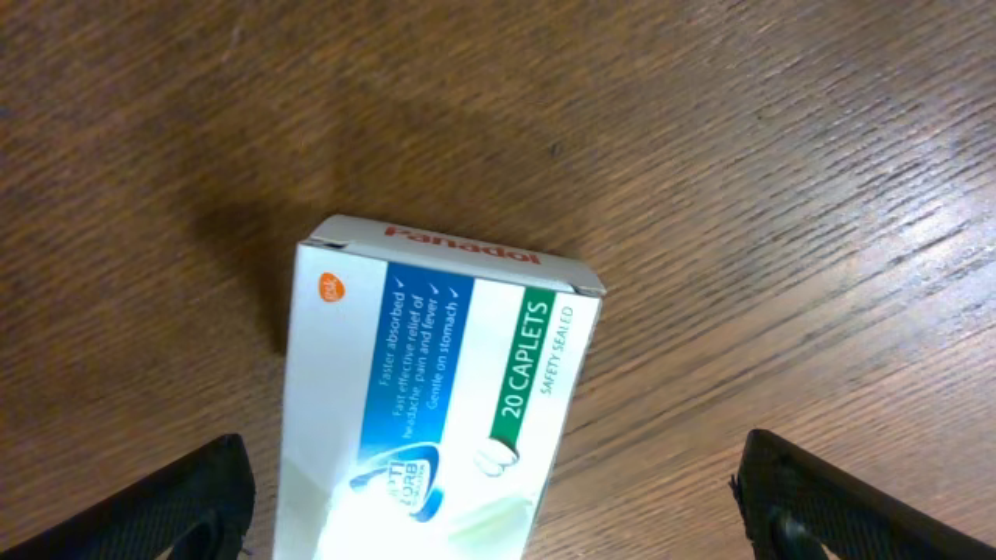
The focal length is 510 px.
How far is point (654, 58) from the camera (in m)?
0.097
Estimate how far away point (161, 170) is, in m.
0.098
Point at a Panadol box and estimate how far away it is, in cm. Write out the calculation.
Position in the image: (444, 319)
Endpoints: (285, 385), (567, 409)
Apparent span = sqrt((567 - 285)^2 + (409 - 385)^2) = 283 px
Actual span: about 5.0 cm
Distance from the camera = focal length * actual span / apparent span = 510 * 5.0 / 283 = 9.0 cm
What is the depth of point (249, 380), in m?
0.114
